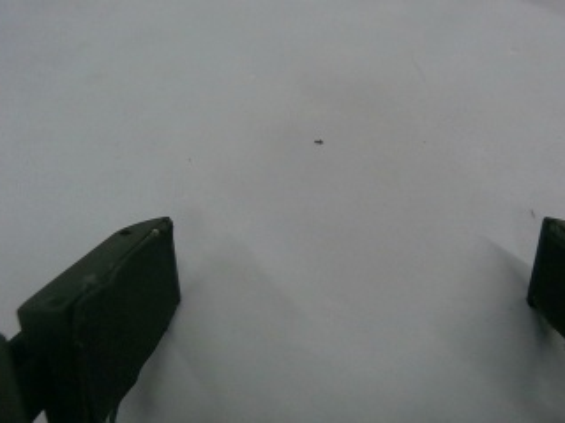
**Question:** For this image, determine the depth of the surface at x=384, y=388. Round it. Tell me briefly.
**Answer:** About 3 in.

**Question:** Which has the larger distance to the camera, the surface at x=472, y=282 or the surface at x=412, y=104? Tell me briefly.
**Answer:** The surface at x=412, y=104, I'd say.

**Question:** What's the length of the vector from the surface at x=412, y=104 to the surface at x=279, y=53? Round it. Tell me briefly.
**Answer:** roughly 2 in

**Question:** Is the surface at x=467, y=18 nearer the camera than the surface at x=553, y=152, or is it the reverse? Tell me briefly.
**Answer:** The surface at x=553, y=152, I think.

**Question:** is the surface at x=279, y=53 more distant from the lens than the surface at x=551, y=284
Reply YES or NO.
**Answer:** YES

